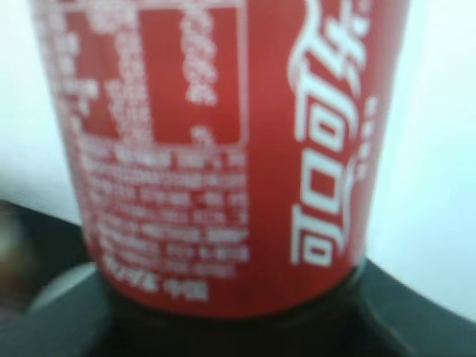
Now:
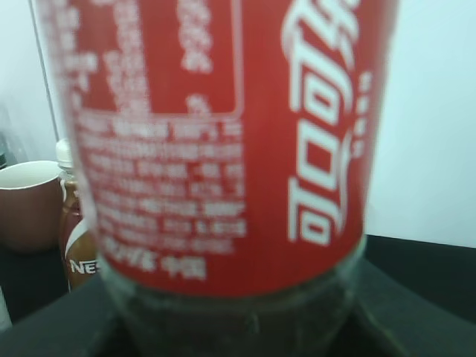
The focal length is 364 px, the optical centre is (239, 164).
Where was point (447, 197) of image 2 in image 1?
out of view
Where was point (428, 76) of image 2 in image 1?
out of view
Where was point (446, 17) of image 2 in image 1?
out of view
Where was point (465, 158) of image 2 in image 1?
out of view
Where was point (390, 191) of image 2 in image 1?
[449, 276]
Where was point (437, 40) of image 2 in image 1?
out of view
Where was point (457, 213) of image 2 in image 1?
out of view
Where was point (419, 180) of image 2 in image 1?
out of view
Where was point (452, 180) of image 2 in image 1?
out of view
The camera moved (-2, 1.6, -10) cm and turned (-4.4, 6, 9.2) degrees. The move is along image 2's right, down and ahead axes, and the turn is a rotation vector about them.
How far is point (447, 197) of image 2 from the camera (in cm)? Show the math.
In image 1: out of view, so can't triangulate
Estimated depth ≈ 49.7 cm
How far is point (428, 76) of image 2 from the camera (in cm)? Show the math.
In image 1: out of view, so can't triangulate
Estimated depth ≈ 45.4 cm
